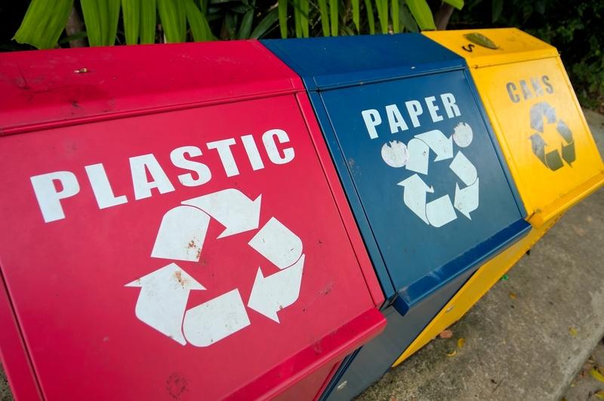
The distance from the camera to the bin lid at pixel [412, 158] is 1.004 m.
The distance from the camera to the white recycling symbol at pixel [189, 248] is 0.733 m.
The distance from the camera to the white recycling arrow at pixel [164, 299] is 0.702 m.
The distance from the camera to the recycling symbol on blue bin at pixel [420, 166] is 1.012 m.
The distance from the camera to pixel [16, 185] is 0.658 m.
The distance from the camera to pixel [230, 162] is 0.803 m.
